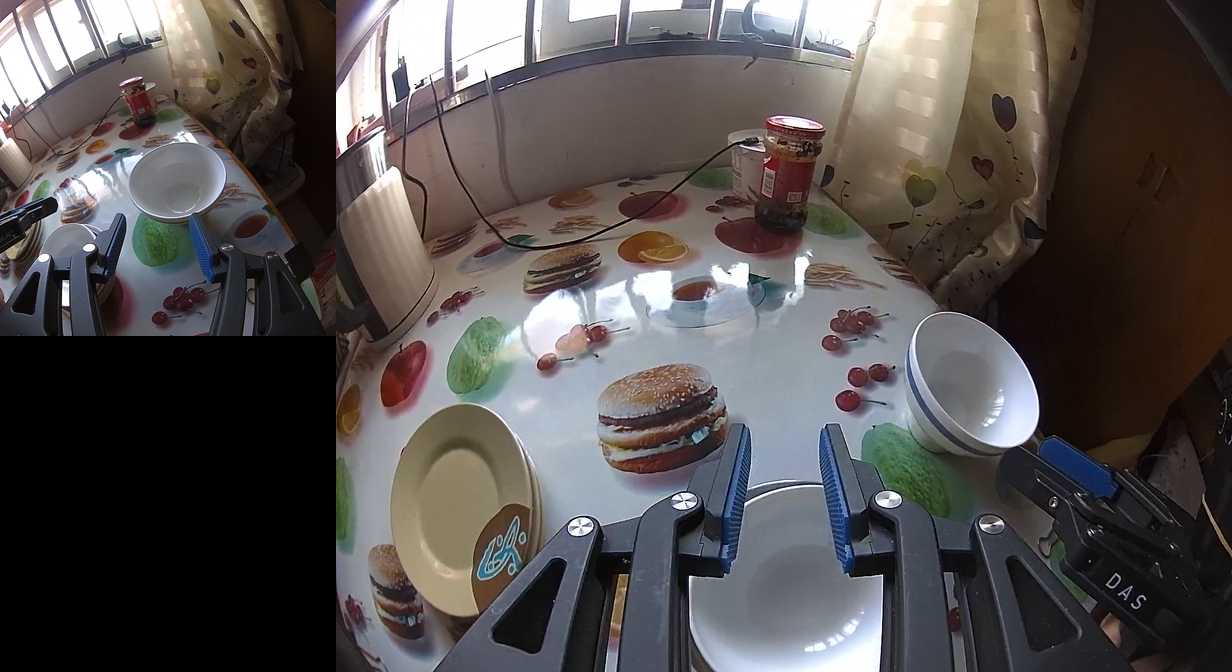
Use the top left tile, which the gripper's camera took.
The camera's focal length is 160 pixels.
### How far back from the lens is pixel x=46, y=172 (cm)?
42.3 centimetres

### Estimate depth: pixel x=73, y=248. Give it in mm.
164 millimetres

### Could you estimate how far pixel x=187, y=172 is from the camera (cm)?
21.2 centimetres

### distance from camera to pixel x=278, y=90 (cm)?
34.3 centimetres

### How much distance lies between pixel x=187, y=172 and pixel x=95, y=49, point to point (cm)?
66.2 centimetres

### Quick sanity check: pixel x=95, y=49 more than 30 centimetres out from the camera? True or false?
true

